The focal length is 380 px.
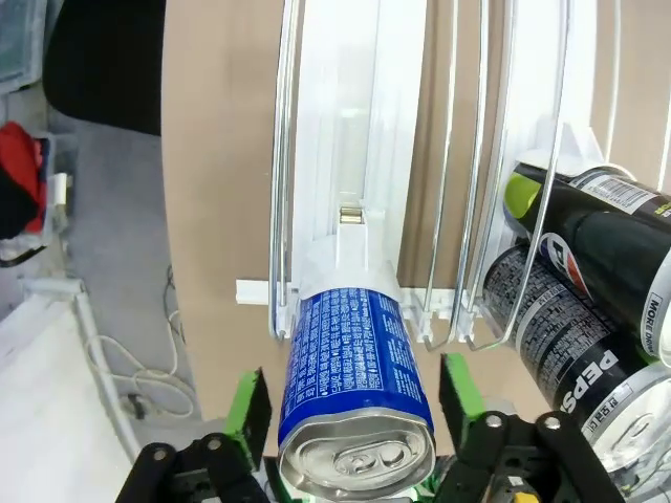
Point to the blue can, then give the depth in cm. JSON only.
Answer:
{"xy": [351, 368], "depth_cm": 11.5}

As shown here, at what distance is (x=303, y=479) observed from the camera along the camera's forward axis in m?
0.106

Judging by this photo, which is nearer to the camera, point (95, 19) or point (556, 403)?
point (556, 403)

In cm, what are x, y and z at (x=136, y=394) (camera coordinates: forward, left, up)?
(140.8, 85.2, -58.5)

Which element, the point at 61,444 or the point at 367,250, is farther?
the point at 61,444

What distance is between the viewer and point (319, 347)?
0.129 meters

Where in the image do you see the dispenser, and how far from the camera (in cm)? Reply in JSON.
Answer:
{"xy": [355, 126], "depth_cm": 19.7}

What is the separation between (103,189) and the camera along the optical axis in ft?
3.593

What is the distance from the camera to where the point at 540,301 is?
0.560ft

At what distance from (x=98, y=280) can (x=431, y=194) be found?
4.508 feet

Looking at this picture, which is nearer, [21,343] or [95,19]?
[95,19]

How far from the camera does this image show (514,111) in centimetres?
19.1

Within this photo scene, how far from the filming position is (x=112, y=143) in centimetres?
104.0

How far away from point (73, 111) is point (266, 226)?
0.720 meters

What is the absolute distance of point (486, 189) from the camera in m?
0.212

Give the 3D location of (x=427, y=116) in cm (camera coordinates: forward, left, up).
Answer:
(19.8, -5.1, 7.8)

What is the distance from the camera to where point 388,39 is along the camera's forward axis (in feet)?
0.584

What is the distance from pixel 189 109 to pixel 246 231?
8.1cm

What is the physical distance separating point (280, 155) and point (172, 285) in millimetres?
1161
